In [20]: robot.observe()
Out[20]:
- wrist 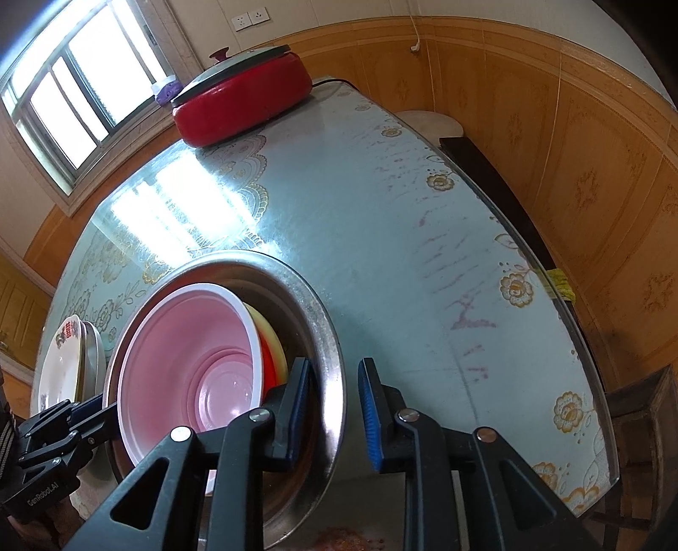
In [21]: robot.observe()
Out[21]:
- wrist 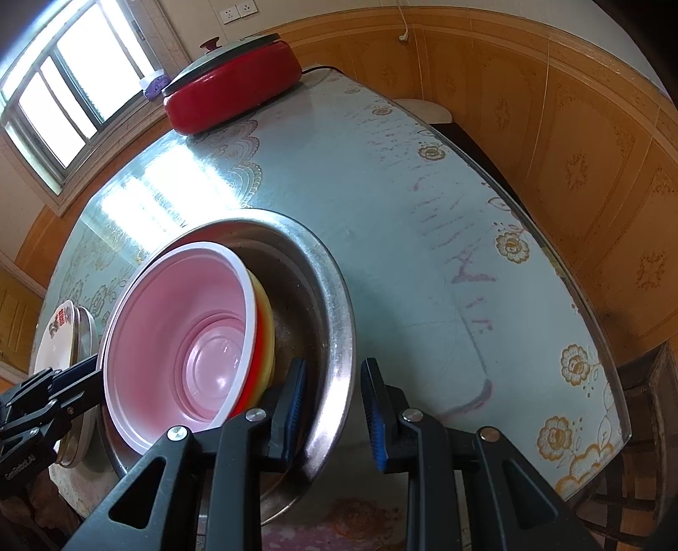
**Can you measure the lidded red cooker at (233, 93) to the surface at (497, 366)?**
Estimated: 59.1 cm.

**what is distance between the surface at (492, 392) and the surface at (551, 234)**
Just about 109.7 cm.

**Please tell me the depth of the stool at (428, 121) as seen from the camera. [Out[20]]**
Estimated at 111.2 cm.

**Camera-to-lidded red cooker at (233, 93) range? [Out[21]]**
The lidded red cooker at (233, 93) sits about 37.7 cm away.

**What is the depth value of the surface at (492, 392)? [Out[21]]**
Its depth is about 12.2 cm.

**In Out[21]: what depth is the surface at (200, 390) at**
The camera is 14.9 cm from the surface at (200, 390).

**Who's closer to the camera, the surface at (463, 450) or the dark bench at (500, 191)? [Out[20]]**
The surface at (463, 450), I think.

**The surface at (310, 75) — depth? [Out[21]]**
Close to 50.1 cm.

